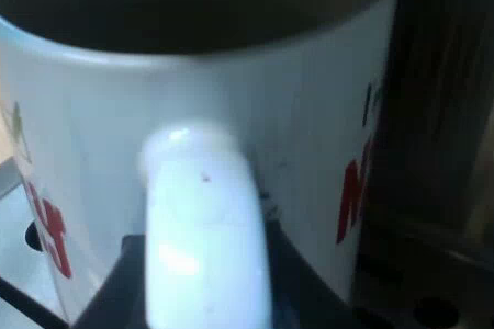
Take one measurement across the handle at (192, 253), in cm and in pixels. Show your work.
Physical size ≈ 1.6 cm
Edge pixels: (146, 255), (265, 250)
Size in the image = √((265 − 146)² + (255 − 250)²) = 119 px
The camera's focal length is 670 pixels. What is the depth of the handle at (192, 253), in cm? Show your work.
Distance from the camera = focal length × physical size ÷ size in the image = 670 × 1.6 ÷ 119 = 9.0 cm
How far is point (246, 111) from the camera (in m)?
0.117
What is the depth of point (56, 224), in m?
0.142
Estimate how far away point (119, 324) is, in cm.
7.7
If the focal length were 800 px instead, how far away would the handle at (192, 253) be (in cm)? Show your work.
Distance from the camera = focal length × physical size ÷ size in the image = 800 × 1.6 ÷ 119 = 10.8 cm
